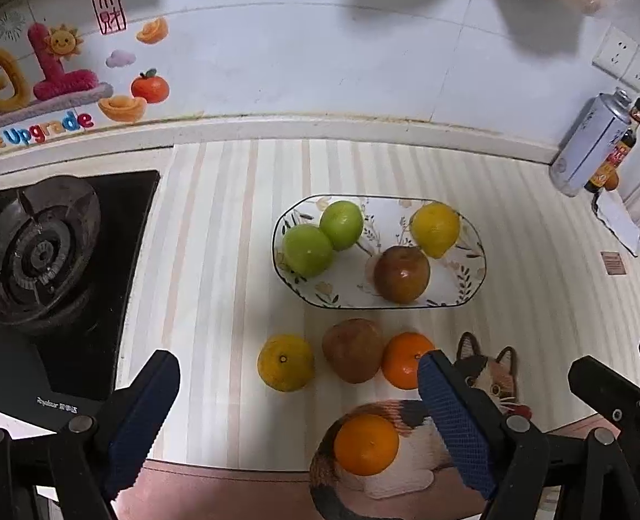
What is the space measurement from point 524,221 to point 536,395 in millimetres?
281

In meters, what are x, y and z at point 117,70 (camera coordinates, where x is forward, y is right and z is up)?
(0.374, -0.291, 0.280)

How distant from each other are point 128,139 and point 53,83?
174mm

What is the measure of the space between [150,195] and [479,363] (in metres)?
0.51

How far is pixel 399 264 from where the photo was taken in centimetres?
36.0

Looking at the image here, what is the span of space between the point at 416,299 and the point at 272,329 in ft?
0.56

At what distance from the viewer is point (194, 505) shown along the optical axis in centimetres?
27.4

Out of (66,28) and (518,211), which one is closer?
(66,28)

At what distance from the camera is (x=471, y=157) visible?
0.55 metres

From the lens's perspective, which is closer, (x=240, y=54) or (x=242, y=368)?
(x=242, y=368)

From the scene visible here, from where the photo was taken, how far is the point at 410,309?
1.328ft

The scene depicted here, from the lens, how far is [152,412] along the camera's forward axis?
0.277ft

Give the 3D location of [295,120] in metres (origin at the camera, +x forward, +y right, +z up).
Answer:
(0.496, -0.036, 0.217)

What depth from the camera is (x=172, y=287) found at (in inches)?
15.46

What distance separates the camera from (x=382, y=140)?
538mm

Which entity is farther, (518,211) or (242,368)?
(518,211)

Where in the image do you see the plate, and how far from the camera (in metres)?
(480,264), 0.413 metres

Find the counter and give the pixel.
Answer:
[212,227]

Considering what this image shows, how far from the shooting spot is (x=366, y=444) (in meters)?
0.28
